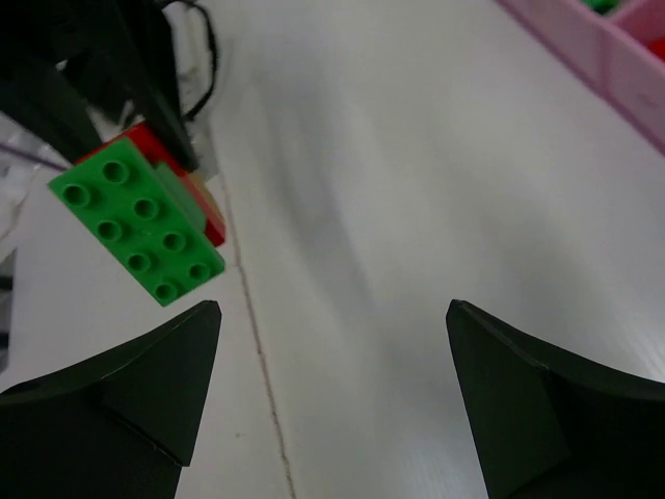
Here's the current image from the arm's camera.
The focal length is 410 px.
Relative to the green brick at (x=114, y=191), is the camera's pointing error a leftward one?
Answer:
No.
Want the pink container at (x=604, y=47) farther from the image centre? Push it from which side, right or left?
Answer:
Left.
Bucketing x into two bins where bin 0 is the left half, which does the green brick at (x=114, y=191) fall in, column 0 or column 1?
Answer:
Column 0.
